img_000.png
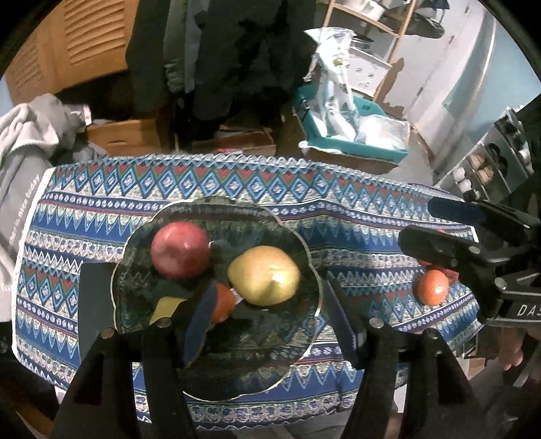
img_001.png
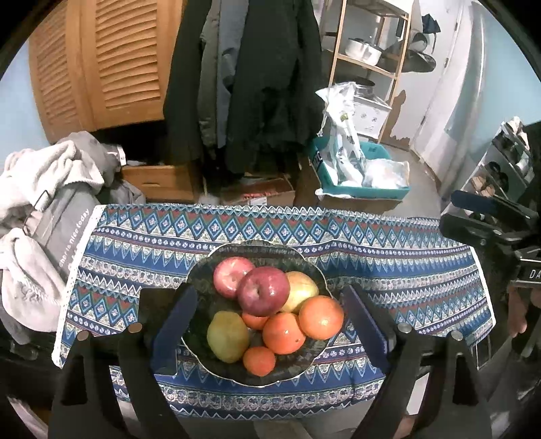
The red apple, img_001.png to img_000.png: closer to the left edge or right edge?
Left edge

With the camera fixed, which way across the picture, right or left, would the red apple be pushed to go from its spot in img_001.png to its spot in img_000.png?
Left

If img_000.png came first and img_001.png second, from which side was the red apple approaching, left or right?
Left

